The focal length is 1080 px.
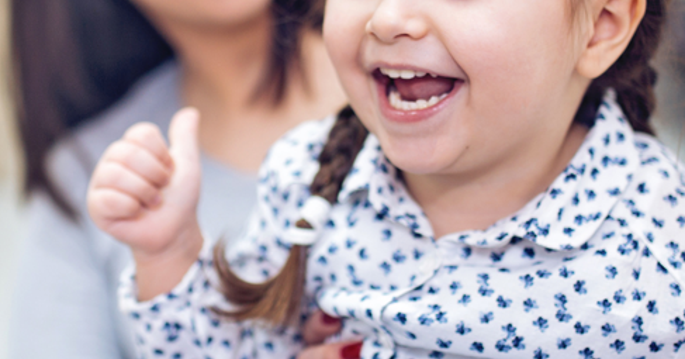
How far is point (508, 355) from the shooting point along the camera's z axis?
0.60m

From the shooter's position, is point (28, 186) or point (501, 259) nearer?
point (501, 259)

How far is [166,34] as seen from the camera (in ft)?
3.28

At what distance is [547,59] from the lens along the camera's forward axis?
556 millimetres

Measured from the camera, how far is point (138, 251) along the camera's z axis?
2.08 feet

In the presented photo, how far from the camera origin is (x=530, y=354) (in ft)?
1.95

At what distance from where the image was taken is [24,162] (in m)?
0.96

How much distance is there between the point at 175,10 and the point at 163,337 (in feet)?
1.21

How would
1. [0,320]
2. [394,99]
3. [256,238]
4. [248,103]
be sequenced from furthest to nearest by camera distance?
[0,320], [248,103], [256,238], [394,99]

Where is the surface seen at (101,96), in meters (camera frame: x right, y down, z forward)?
(-0.23, -0.08, 1.00)

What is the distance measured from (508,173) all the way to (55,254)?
0.45m

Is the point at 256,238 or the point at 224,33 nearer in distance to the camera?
the point at 256,238

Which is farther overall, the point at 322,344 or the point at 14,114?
the point at 14,114

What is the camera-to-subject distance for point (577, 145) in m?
0.64

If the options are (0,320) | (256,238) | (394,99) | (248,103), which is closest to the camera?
(394,99)

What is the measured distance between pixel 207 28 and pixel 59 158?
0.17m

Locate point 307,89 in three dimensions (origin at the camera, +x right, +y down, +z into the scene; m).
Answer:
(-0.03, -0.06, 0.77)

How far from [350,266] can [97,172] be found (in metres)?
0.16

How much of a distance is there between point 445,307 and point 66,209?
1.38ft

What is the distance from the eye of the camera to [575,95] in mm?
605

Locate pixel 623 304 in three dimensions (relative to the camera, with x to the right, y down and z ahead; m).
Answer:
(0.15, 0.06, 0.59)

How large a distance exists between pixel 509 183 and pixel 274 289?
151 mm

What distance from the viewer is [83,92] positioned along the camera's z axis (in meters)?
0.98
